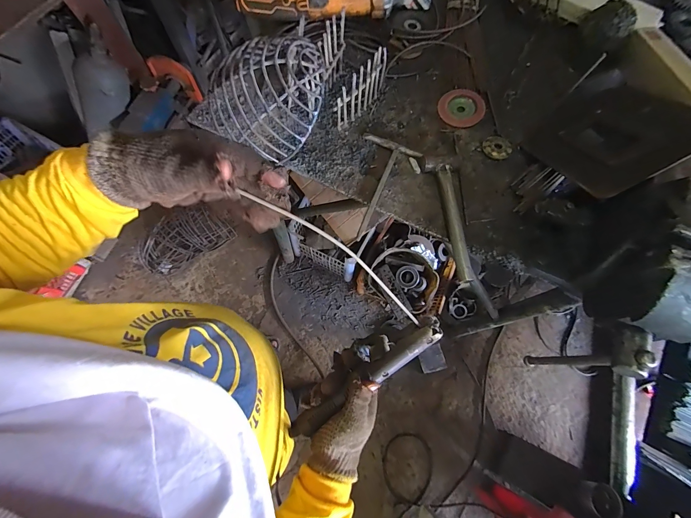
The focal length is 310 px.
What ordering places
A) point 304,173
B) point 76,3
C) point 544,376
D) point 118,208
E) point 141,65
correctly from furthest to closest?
point 544,376, point 141,65, point 76,3, point 304,173, point 118,208

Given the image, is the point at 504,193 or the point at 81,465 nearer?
the point at 81,465

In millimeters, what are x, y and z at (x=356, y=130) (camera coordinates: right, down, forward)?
(21, -253, 614)

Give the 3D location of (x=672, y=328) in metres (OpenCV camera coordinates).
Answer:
(0.369, 0.079, 0.352)

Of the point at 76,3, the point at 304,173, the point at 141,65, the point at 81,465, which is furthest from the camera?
the point at 141,65

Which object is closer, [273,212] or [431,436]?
[273,212]

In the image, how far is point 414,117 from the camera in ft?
2.086

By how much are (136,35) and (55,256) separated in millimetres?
1556

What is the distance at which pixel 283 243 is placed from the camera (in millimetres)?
1226

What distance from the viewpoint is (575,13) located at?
0.679 m

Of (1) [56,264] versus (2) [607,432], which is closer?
(1) [56,264]

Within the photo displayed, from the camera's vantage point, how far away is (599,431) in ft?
3.965

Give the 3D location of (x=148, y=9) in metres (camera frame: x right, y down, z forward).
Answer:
(-0.809, -1.028, 1.283)

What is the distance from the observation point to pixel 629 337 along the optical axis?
38.7 centimetres

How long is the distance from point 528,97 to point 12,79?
1.897m

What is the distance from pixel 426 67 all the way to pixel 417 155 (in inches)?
9.01

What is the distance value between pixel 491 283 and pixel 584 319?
39.2 centimetres

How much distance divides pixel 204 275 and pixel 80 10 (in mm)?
969

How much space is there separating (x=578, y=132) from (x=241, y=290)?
4.110 ft

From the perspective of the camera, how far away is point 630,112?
1.682ft

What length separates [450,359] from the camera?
1.344 metres

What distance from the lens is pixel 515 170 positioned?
597mm

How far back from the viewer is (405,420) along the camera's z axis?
1.251m
